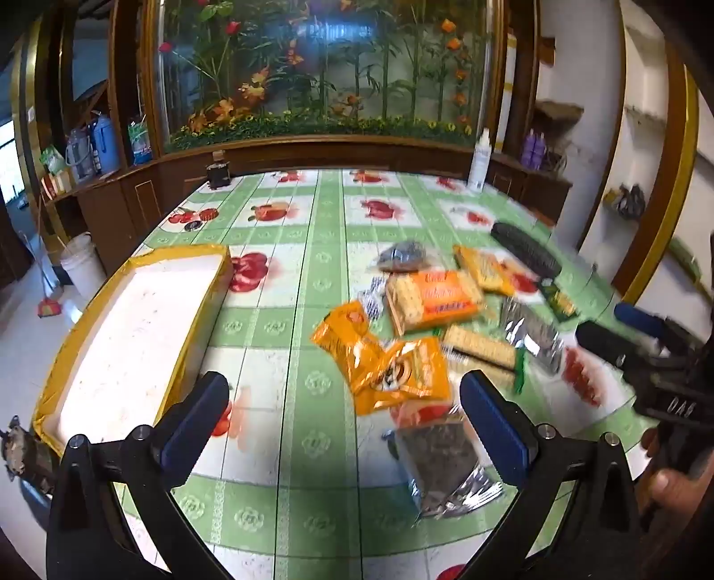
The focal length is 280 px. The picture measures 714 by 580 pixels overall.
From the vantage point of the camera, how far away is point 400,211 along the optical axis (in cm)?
55.2

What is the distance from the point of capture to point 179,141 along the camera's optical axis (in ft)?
3.63

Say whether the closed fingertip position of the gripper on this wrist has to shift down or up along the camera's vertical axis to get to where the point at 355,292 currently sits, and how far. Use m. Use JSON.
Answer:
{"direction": "up", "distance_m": 0.035}

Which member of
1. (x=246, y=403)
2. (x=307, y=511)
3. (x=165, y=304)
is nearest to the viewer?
(x=307, y=511)

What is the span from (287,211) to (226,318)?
0.27m

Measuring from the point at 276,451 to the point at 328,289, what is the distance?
0.21 metres

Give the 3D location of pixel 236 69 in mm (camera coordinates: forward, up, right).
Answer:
(913, 1067, -509)

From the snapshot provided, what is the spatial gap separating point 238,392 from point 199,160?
1.36 m

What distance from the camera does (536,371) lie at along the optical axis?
253mm

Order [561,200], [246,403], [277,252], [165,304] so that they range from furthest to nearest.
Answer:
[561,200] > [277,252] > [165,304] > [246,403]

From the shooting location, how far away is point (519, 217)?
622 mm

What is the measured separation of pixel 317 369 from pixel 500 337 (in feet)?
0.71

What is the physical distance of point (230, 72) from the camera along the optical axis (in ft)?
3.01

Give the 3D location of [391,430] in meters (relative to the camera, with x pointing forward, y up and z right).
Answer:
(0.216, -0.120, 0.042)

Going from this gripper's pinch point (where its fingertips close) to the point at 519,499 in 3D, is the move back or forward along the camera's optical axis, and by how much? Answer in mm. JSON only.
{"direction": "back", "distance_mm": 88}

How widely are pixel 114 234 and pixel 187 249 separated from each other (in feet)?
4.84

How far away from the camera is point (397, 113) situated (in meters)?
1.15

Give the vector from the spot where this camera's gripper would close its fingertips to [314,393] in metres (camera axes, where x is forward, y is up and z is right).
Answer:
(0.106, -0.056, -0.026)

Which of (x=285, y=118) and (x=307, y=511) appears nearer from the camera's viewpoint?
(x=307, y=511)

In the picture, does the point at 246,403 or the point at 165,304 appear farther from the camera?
the point at 165,304

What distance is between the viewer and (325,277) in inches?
14.24

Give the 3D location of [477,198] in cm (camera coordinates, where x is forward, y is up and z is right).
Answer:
(66.9, 26.3, 37.1)

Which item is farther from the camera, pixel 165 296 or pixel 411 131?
pixel 411 131

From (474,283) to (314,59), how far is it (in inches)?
50.30

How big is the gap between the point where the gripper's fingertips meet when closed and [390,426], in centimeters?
12.8

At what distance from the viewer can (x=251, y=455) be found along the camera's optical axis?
0.18 m

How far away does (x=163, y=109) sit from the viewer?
3.142 ft
